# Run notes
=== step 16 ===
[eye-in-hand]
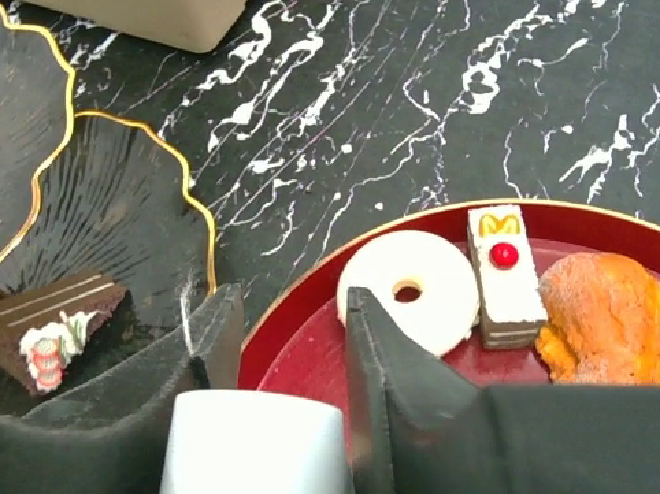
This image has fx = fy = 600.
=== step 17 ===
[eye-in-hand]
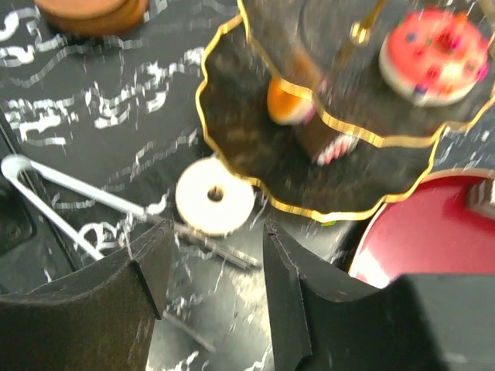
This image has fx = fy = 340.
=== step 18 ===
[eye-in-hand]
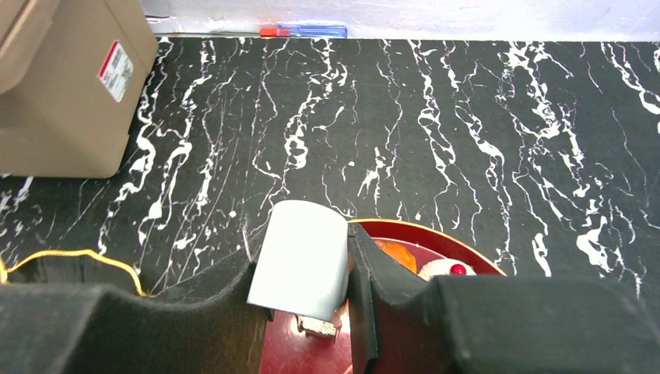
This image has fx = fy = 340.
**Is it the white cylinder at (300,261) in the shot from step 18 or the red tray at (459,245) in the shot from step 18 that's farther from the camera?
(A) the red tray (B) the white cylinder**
(A) the red tray

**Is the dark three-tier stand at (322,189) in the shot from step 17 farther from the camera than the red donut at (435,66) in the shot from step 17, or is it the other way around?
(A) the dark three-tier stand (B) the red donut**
(A) the dark three-tier stand

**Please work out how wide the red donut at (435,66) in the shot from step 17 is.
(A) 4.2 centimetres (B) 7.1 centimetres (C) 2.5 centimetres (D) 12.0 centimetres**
(B) 7.1 centimetres

